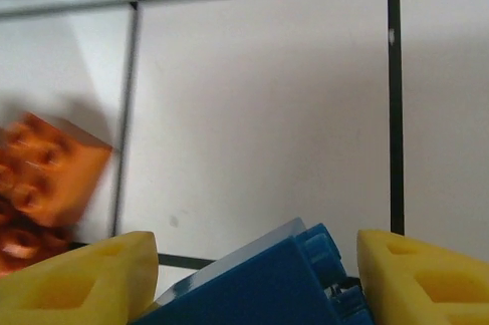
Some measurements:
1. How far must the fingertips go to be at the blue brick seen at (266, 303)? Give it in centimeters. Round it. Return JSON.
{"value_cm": 2}
